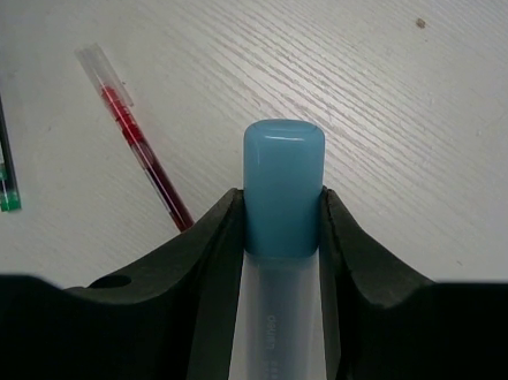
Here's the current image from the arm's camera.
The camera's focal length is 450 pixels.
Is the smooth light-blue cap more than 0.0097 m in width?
yep
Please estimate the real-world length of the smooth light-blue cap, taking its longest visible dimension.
0.042 m
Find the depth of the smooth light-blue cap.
0.130 m
